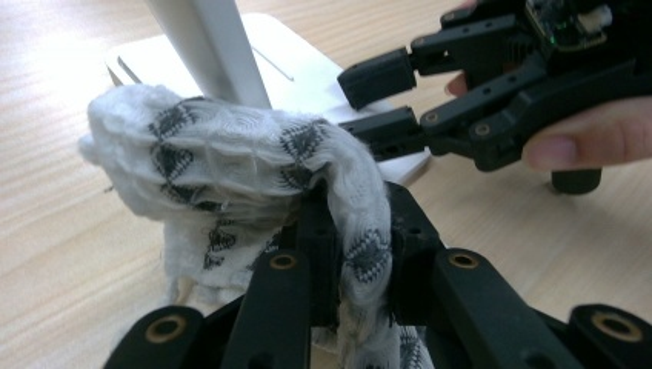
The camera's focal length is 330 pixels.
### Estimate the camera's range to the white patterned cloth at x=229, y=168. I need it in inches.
The camera is 3.3 in from the white patterned cloth at x=229, y=168.

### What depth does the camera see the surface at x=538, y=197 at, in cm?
I'd estimate 20.4 cm.

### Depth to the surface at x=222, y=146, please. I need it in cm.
I'd say 8.1 cm.

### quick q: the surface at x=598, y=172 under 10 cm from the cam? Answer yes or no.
No.

